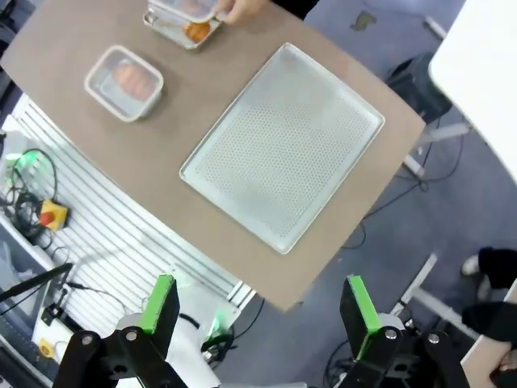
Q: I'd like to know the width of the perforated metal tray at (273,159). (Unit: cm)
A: 30.5 cm
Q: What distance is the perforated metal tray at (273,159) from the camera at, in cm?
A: 65.1 cm
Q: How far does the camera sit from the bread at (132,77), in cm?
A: 58.7 cm
